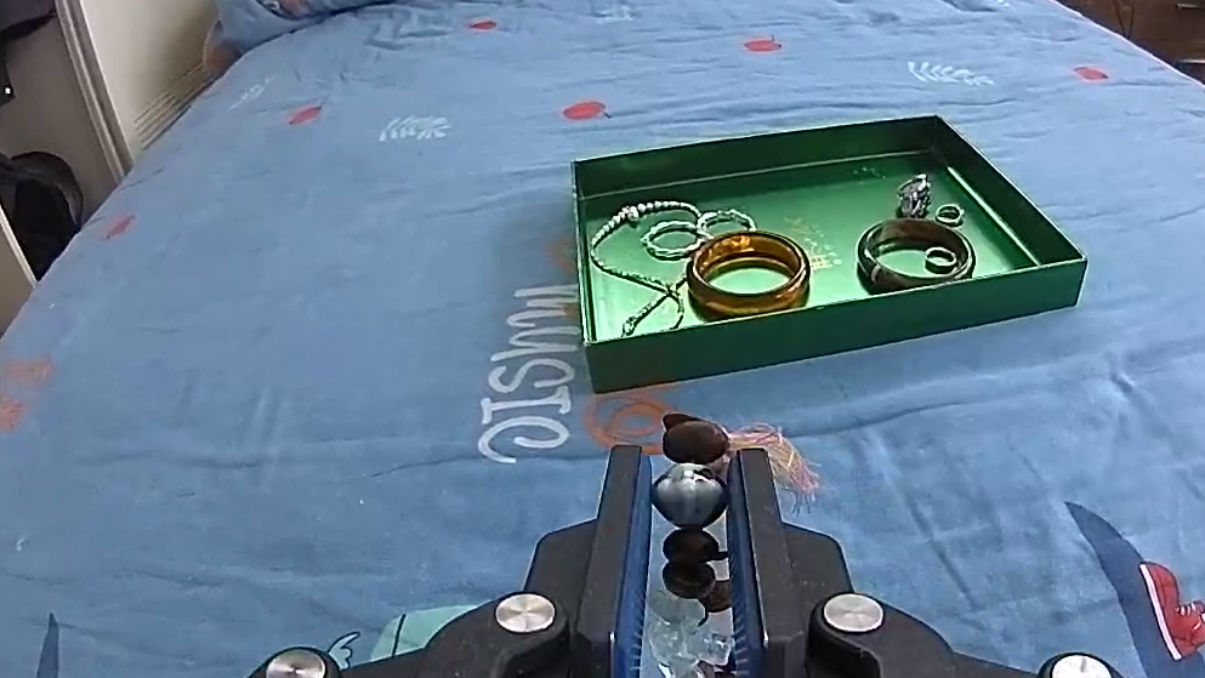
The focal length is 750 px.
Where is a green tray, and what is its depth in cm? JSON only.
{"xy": [836, 326], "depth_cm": 39.5}
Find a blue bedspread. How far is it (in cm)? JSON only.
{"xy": [915, 78], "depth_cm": 74.7}
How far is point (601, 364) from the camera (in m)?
0.386
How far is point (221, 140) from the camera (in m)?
0.813
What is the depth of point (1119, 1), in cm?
152.2
